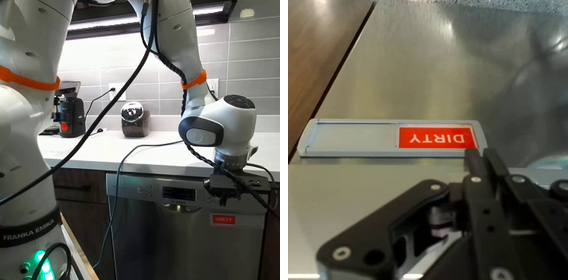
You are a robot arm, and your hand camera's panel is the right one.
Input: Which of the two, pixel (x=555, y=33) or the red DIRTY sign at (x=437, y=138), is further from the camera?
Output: pixel (x=555, y=33)
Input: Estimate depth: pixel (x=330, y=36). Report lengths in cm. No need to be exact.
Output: about 52 cm
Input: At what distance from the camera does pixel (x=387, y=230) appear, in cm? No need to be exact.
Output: about 9 cm
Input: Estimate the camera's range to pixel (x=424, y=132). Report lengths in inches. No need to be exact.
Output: about 12 in
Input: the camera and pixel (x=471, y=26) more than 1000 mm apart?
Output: no
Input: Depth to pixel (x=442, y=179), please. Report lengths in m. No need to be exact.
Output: about 0.24 m
